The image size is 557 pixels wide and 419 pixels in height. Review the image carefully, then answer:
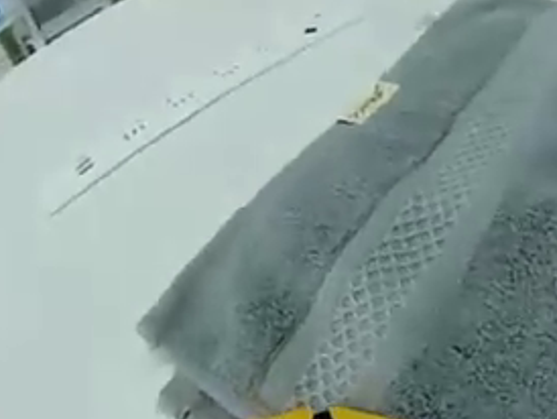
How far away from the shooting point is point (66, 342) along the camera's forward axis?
17.9 cm

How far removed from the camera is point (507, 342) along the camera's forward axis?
0.360 feet

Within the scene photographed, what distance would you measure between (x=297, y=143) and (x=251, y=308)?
0.354 ft

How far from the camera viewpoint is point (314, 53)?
30.0cm

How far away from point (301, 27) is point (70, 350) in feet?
0.978

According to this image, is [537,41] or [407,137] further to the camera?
[537,41]

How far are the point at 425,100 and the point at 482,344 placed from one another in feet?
0.434

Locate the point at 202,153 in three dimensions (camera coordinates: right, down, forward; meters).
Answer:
(-0.045, -0.032, 0.247)

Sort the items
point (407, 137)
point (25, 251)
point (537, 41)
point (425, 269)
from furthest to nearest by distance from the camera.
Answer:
point (25, 251) > point (537, 41) > point (407, 137) > point (425, 269)

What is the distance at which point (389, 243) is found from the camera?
0.145m

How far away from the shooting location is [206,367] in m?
0.137

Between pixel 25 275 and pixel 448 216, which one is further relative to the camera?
pixel 25 275

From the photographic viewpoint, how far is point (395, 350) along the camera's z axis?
0.119m

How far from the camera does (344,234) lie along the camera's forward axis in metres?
0.156

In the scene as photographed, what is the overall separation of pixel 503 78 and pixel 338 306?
153 mm

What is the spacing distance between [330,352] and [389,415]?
0.027m

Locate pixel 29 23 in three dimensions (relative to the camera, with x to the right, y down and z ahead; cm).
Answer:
(-141.1, -100.8, 193.6)

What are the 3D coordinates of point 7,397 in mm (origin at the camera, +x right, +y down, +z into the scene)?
(-136, 89, 166)

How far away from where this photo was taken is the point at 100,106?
1.176 ft

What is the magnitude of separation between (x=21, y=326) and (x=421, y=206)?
207 mm

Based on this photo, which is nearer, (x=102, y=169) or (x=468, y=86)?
(x=468, y=86)

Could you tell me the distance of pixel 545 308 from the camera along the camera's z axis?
4.40 inches

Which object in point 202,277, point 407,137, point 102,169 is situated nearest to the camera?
point 202,277
